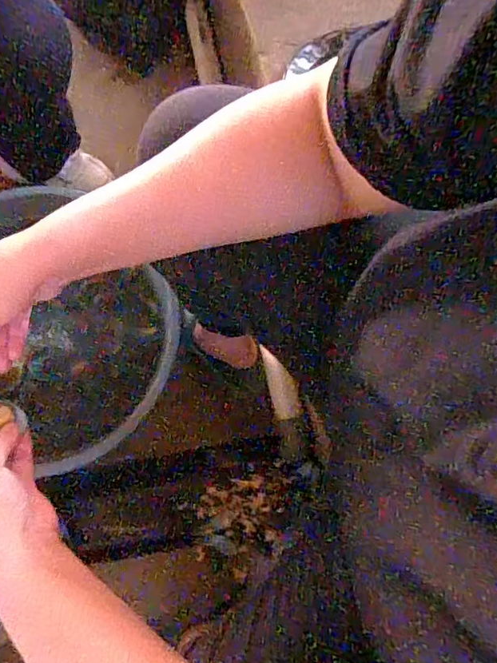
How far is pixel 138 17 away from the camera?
0.98 metres

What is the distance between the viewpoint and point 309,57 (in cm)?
66.8

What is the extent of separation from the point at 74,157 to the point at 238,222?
65.0 cm

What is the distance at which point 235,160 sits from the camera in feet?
1.20

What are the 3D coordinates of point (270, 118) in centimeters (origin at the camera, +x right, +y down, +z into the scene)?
(1.1, -15.2, 35.3)

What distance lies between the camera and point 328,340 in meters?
0.40

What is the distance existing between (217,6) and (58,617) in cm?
101.9

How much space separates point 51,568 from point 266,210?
11.85 inches

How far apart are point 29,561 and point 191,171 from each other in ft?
0.98

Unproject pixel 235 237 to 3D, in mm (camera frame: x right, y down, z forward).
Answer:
(-15, -75, 390)

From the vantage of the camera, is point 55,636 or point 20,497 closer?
point 55,636

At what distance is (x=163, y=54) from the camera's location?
1.04 m

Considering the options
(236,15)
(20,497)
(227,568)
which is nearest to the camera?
(20,497)

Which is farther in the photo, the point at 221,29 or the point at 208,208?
the point at 221,29

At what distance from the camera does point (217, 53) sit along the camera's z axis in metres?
1.02

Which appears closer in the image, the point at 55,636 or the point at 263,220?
the point at 55,636

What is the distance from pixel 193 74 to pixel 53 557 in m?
1.03

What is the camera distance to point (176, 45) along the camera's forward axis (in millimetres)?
1017

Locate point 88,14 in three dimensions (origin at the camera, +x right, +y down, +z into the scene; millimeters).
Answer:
(-341, -657, 971)

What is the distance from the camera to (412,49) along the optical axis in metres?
0.27

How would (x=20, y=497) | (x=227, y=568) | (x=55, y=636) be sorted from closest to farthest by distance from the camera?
(x=55, y=636) < (x=20, y=497) < (x=227, y=568)

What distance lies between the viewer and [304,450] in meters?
0.40

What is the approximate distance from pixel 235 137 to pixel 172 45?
823 millimetres
